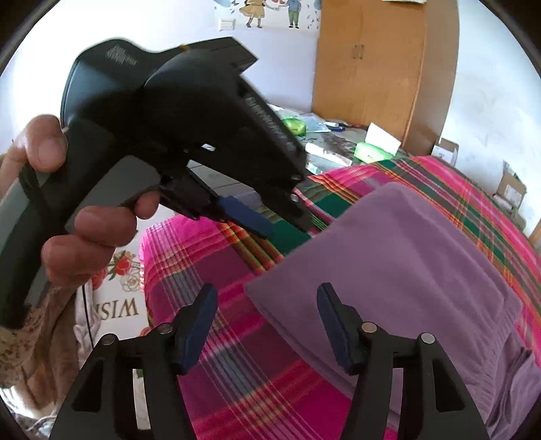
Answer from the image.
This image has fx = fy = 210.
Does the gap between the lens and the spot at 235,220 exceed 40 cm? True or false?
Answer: false
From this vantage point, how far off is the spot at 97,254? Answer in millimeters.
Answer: 70
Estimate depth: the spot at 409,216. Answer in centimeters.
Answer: 17.8
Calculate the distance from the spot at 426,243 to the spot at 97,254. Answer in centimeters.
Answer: 24.3
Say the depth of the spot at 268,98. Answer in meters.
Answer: 1.243
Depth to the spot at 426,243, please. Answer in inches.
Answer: 6.2
